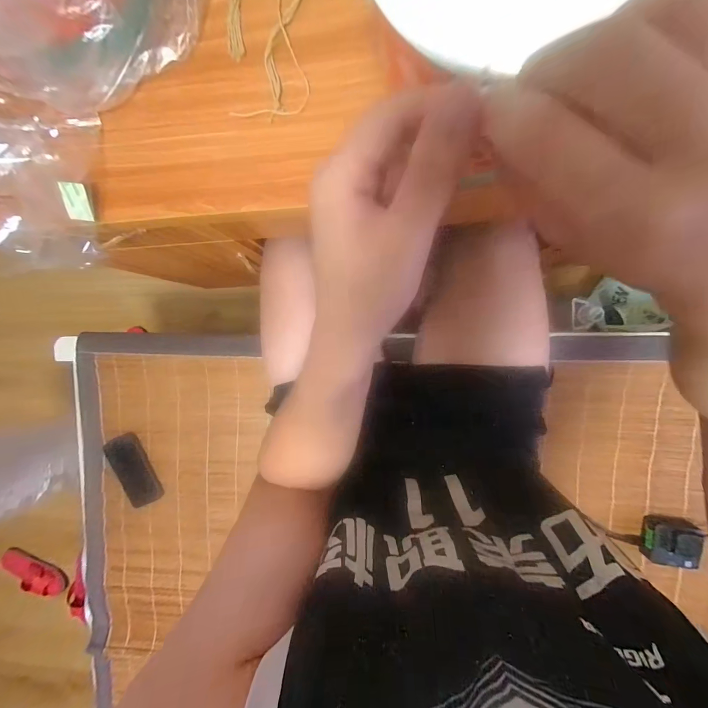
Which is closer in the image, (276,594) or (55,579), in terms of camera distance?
(276,594)

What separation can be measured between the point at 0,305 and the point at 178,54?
109.7 cm

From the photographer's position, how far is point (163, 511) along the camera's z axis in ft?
2.289

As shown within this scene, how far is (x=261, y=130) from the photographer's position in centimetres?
27.8

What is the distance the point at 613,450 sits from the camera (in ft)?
1.967

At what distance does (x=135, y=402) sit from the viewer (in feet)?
2.209

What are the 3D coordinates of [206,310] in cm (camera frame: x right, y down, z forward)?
(-49.0, -14.6, 110.4)

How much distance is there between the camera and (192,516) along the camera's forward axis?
694 millimetres

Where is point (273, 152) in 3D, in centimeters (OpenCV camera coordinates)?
(-6.7, -17.0, 27.9)

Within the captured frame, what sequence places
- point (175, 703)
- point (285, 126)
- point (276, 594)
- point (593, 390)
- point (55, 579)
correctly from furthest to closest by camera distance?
point (55, 579) > point (593, 390) > point (285, 126) > point (276, 594) > point (175, 703)

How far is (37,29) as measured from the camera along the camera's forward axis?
0.221 metres

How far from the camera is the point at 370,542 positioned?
29.0cm

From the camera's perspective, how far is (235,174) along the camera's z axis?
285 mm

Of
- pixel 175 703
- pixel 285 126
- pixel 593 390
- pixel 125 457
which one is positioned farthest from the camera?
pixel 125 457

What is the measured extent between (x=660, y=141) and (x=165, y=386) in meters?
0.748

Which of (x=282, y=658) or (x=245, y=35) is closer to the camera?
(x=282, y=658)

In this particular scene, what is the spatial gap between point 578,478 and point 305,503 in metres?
0.541

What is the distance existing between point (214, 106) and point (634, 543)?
0.897 metres

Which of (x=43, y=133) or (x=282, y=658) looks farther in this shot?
(x=43, y=133)

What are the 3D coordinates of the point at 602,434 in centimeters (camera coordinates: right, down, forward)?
(44.9, 14.4, 59.7)

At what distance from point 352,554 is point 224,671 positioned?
10.5cm

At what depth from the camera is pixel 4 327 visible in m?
0.976

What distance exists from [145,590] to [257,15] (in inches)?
37.78
